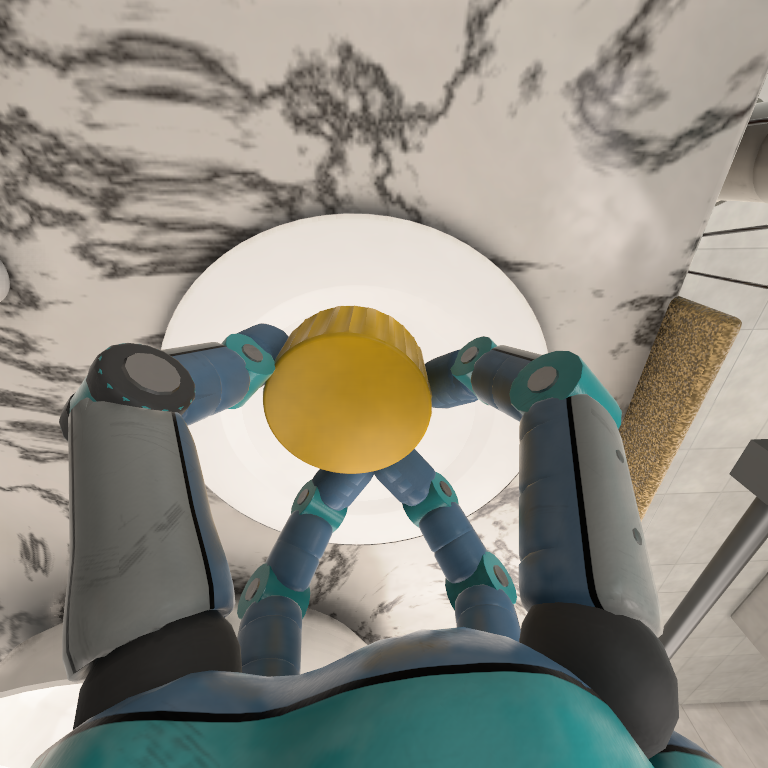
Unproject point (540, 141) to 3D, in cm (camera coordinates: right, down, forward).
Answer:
(13.0, -20.1, 29.5)

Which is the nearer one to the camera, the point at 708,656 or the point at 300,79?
the point at 300,79

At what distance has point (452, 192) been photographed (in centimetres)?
31.2

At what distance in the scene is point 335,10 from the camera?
252mm

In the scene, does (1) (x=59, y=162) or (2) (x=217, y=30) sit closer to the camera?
(2) (x=217, y=30)

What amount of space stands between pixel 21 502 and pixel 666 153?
82.2cm

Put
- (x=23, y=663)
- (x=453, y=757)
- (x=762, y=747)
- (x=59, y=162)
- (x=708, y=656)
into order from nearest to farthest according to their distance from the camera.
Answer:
(x=453, y=757)
(x=59, y=162)
(x=23, y=663)
(x=708, y=656)
(x=762, y=747)

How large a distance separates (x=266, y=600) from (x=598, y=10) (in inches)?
16.14

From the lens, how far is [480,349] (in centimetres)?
9.2

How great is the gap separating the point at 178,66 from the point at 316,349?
1.042ft

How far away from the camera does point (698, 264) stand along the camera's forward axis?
4.129ft

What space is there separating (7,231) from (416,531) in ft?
1.807

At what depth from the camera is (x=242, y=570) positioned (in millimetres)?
563

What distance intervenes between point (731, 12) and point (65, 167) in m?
0.524

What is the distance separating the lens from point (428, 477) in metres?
0.113

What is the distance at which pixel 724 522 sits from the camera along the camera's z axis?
1.966 metres

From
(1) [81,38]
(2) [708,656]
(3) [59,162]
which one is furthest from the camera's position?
(2) [708,656]

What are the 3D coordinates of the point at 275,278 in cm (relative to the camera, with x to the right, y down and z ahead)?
(-10.1, -9.8, 33.1)

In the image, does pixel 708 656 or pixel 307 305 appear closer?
pixel 307 305

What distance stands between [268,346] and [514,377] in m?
0.061

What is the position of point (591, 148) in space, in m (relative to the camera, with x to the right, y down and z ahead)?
(0.174, -0.198, 0.299)

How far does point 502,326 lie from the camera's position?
14.28 inches

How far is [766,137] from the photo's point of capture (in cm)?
50.1
